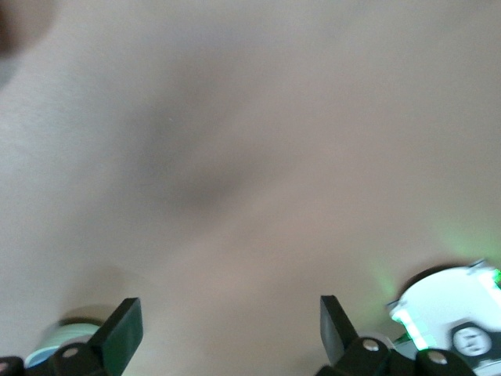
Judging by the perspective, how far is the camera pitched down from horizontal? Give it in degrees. 53°.
